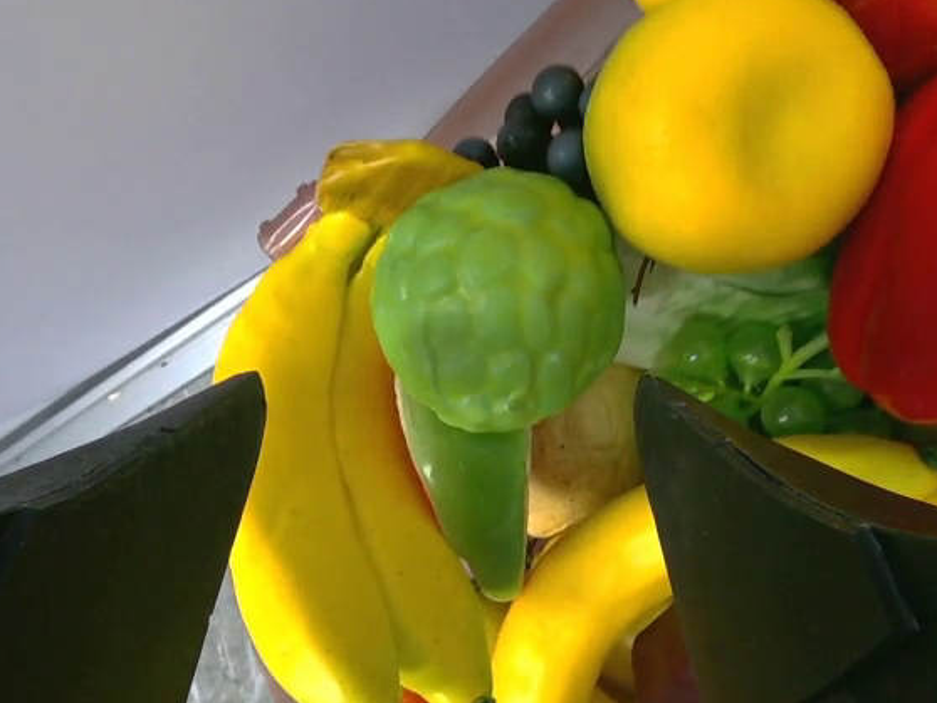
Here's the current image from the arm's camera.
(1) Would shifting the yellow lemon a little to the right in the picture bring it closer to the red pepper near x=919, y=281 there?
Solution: Yes.
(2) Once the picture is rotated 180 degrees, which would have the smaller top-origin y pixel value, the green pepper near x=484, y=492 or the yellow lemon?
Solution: The green pepper.
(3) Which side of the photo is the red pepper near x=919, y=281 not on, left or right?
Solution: Left.
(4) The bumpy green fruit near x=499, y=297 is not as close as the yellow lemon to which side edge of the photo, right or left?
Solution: Right.
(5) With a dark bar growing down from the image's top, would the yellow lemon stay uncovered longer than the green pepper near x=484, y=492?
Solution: No.
